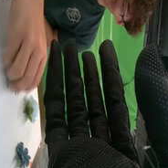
> How far off is the darker blue flower at (22, 154) from the spot at (5, 79) (centimetres)? Number only.
12.4
> Tell me if the spot at (24, 43) is farther away than the pale blue flower at (32, 109).
no
> How far is the pale blue flower at (32, 109) from the spot at (12, 67) (centimetres)? Number only.
10.4
> Give me the range from the camera to the spot at (12, 67). [centimetres] Number only.
24.4
> Now determine: the darker blue flower at (22, 154) or the spot at (5, 79), which is farther from the camera?
darker blue flower at (22, 154)
> What's the distance from my viewpoint to the spot at (23, 112) (centimetres)? Number only.
32.2
> How far is the spot at (149, 153) away from the spot at (24, 43) (centimetres)? Number only.
299.0
